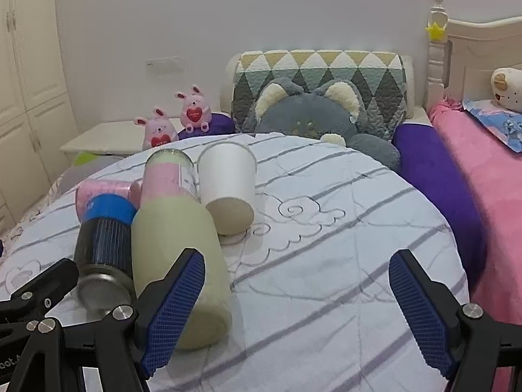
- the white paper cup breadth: 5.7 cm
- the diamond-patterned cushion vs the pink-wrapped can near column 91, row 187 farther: the diamond-patterned cushion
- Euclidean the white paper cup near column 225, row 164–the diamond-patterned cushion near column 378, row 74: 85.3 cm
